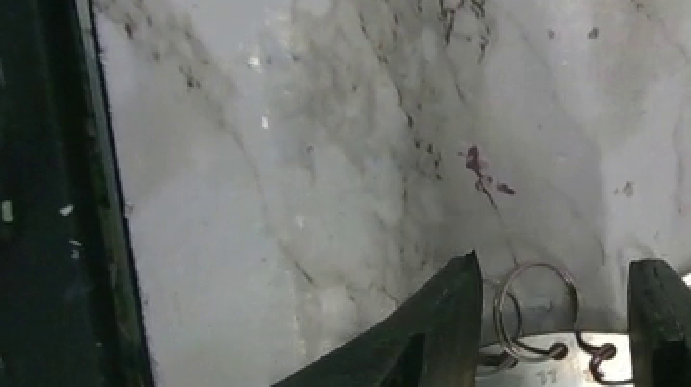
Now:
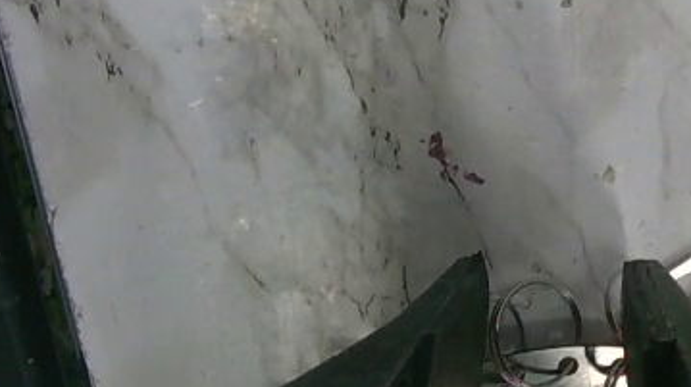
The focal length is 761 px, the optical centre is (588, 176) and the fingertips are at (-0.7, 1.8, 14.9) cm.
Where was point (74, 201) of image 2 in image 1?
[149, 198]
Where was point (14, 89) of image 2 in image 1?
[105, 97]
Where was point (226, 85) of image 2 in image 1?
[290, 98]
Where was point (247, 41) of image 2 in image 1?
[310, 60]
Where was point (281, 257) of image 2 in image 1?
[329, 255]
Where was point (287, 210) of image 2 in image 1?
[337, 213]
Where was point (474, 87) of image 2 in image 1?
[509, 107]
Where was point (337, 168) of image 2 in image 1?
[384, 176]
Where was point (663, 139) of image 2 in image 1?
[677, 159]
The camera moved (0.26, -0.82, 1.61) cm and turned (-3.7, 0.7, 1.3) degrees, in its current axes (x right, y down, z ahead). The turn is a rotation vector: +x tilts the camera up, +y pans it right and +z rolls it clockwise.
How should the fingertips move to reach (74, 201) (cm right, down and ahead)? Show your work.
Match in image 1: (149, 198)
Lens distortion: small
Corrected for the turn = (149, 198) rotated by (3.7, -0.7, -1.3) degrees = (137, 159)
Disparity in x = 137 - 74 = 63 px
Pixels from centre = 137 - 588 = -451 px
Depth = (focal length * move right - pixels from centre * move ahead) / disparity = (761 * 0.26 - (-451) * 1.61) / 63 = (197.86 - (-726.11)) / 63 = 923.97 / 63 = 14.7 cm
Right of the camera: about -10.1 cm
Down from the camera: about 0.5 cm
Offset = (right, down, depth) - fingertips = (-10.1, 0.5, 14.7) - (-0.7, 1.8, 14.9) = (-9.4, -1.3, -0.2) cm
Between the fingers? no
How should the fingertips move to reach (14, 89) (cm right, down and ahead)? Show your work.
Match in image 1: (105, 97)
Lens distortion: small
Corrected for the turn = (105, 97) rotated by (3.7, -0.7, -1.3) degrees = (85, 57)
Disparity in x = 85 - 14 = 71 px
Pixels from centre = 85 - 588 = -503 px
Depth = (focal length * move right - pixels from centre * move ahead) / disparity = (761 * 0.26 - (-503) * 1.61) / 71 = (197.86 - (-809.83)) / 71 = 1007.69 / 71 = 14.2 cm
Right of the camera: about -10.9 cm
Down from the camera: about -1.7 cm
Offset = (right, down, depth) - fingertips = (-10.9, -1.7, 14.2) - (-0.7, 1.8, 14.9) = (-10.2, -3.5, -0.7) cm
Between the fingers? no
